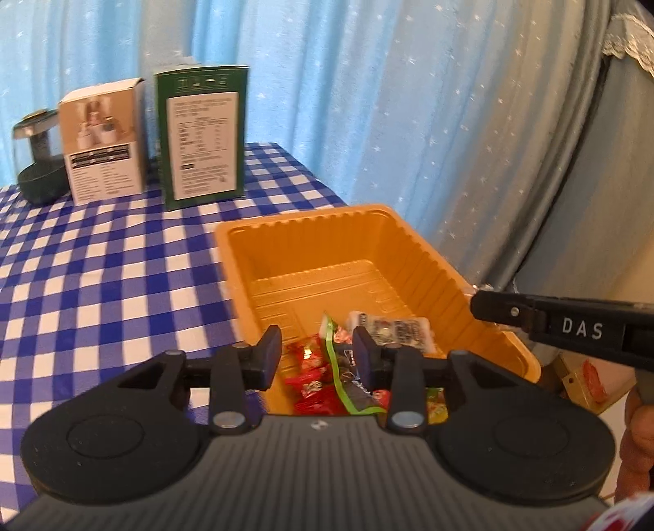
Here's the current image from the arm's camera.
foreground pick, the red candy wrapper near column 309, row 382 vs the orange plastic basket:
The red candy wrapper.
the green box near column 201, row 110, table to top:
19.7 centimeters.
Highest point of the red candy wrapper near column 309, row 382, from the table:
2.9 centimeters.
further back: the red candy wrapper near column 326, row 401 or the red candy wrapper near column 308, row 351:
The red candy wrapper near column 308, row 351.
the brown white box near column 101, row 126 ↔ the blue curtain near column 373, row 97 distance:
62.3 centimeters.
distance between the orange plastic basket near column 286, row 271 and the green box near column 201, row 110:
24.0 centimeters.
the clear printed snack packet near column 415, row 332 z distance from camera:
27.7 centimeters.
